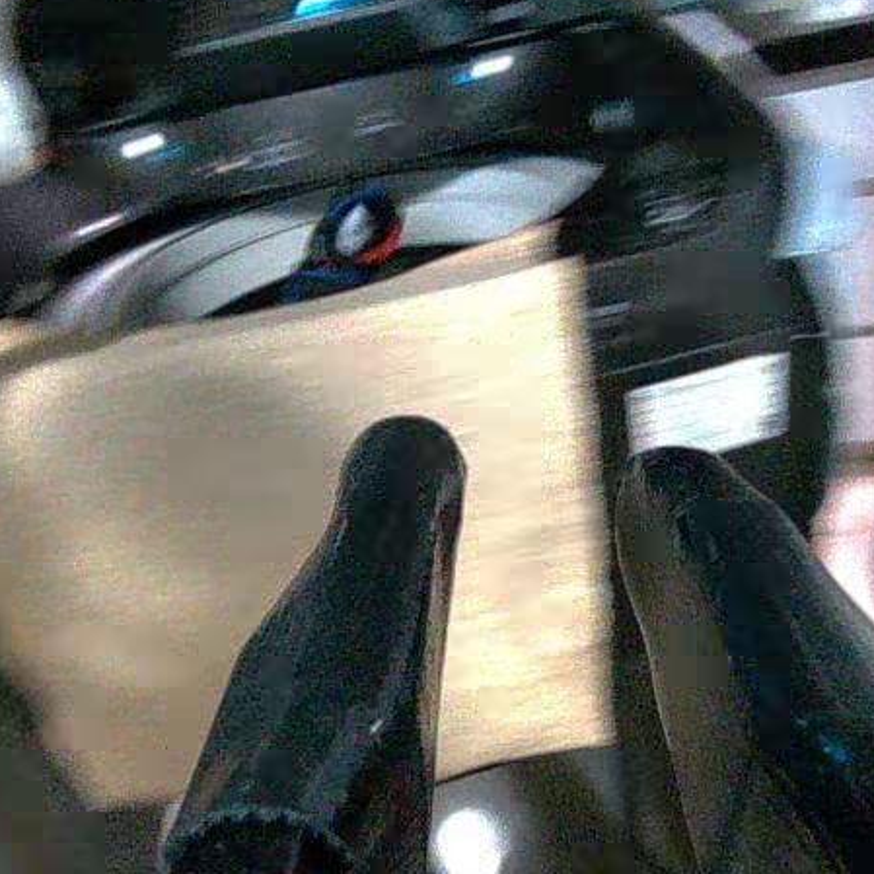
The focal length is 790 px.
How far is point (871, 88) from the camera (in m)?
0.86
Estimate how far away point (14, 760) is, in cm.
42.7
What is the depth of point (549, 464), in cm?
33.5
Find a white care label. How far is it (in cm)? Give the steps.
Position in the image: (723, 407)
Edges: (630, 431), (787, 392)
Size in pixels = sqrt((787 - 630)**2 + (431 - 392)**2) = 162 px
True size ~ 7.0 cm
Depth = focal length * true size / size in pixels = 790 * 7.0 / 162 = 34.1 cm
